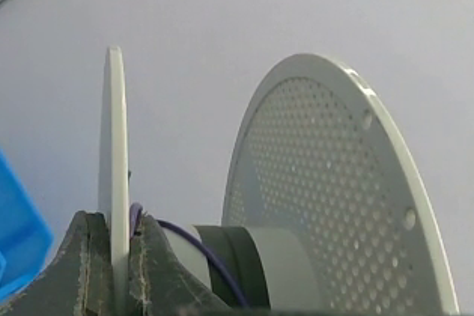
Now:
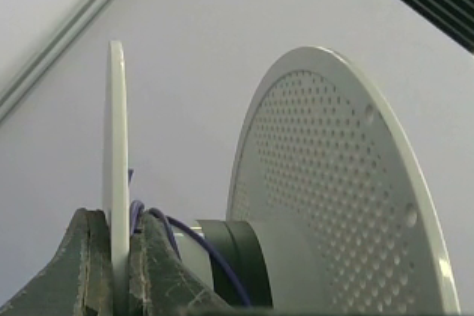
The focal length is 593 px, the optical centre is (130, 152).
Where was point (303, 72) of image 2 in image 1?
moved
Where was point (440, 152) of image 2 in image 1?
out of view
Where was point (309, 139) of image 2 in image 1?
moved
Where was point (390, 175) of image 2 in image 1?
moved
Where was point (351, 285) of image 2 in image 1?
moved
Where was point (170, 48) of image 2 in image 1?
out of view
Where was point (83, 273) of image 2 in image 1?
on the gripper
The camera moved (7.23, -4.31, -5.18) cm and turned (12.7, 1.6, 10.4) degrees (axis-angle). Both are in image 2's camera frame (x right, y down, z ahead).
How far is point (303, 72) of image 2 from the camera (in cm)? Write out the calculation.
In image 1: it moved, so can't triangulate
Depth by eye: about 19.0 cm
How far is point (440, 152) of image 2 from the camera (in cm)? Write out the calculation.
In image 1: out of view, so can't triangulate
Depth by eye: about 81.0 cm
